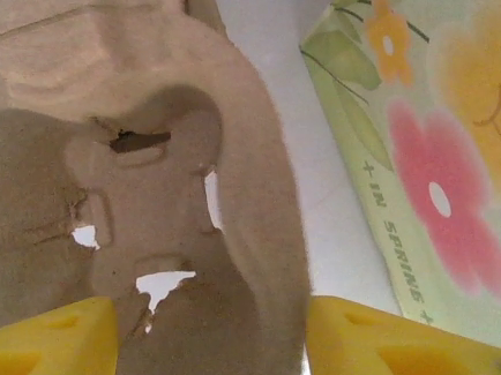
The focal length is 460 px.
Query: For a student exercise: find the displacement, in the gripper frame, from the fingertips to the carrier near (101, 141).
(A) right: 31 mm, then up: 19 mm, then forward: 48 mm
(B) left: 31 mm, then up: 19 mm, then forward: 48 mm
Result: (B) left: 31 mm, then up: 19 mm, then forward: 48 mm
